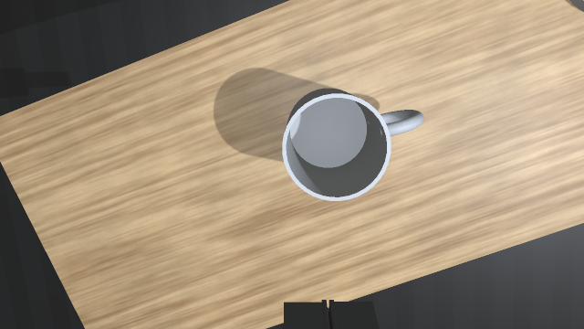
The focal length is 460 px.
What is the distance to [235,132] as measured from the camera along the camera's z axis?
448mm

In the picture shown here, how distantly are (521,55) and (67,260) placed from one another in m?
0.495

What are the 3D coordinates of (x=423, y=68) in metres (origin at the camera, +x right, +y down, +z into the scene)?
(0.124, -0.090, 0.432)

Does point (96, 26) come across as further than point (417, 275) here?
No

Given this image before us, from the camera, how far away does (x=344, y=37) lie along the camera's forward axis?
428mm

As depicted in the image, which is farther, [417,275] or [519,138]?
[417,275]

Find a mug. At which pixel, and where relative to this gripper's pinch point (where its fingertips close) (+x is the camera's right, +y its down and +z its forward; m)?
(340, 143), offset (0.038, -0.060, 0.324)

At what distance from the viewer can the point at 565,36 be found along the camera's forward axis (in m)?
0.423

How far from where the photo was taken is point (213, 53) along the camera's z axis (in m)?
0.433

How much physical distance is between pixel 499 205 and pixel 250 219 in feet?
0.820

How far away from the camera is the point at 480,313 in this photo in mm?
481

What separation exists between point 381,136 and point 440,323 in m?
0.246

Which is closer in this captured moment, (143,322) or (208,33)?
(208,33)

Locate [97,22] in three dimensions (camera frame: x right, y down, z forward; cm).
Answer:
(-18.3, -13.3, 43.1)

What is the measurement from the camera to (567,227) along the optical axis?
460 millimetres

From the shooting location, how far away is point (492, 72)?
0.431 m

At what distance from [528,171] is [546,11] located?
15.0cm

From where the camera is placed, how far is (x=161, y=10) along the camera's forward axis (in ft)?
1.402
